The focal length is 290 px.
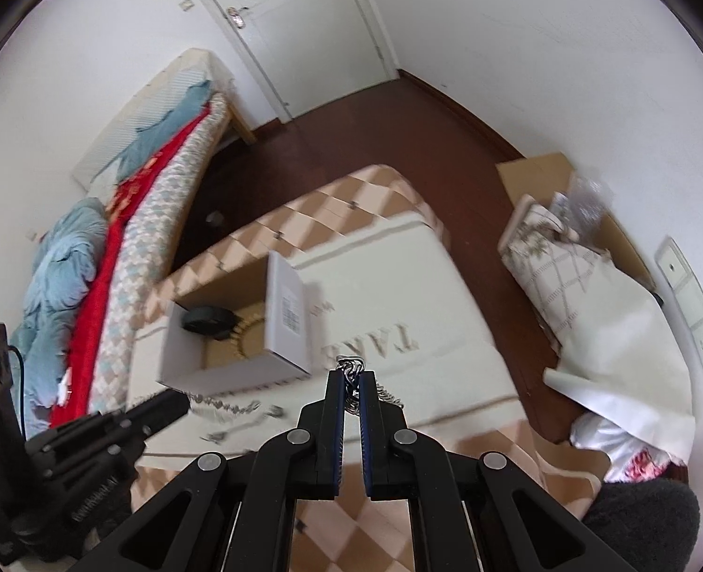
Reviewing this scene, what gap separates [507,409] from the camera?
0.206m

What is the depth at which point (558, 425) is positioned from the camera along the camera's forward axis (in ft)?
1.579

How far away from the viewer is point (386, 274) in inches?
12.72

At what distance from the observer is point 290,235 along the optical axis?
1.369 feet

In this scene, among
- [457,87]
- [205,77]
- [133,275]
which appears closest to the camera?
[133,275]

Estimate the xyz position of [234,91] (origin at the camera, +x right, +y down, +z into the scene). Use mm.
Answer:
(-810, -1377, 1570)

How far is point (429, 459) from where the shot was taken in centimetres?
6.5

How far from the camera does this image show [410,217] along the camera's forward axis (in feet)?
1.161

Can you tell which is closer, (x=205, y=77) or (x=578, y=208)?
(x=578, y=208)

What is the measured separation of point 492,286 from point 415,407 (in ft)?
1.989

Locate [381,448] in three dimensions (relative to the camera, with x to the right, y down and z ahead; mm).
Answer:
(9, 46, 73)

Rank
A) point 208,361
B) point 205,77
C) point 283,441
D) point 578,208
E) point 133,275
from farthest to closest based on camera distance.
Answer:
point 205,77 > point 133,275 > point 578,208 > point 208,361 > point 283,441

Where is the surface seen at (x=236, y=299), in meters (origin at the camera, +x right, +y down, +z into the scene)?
(-0.151, 0.017, 0.359)

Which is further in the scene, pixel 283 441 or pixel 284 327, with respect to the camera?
pixel 284 327

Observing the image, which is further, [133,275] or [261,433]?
[133,275]

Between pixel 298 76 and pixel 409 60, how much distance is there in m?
0.761

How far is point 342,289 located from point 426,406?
161mm

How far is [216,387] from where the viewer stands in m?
0.296

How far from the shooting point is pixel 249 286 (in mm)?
344

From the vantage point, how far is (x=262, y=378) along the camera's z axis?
0.283 metres

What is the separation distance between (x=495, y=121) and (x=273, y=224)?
0.991 metres

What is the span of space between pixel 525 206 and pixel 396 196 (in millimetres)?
374

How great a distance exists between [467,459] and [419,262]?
263 mm
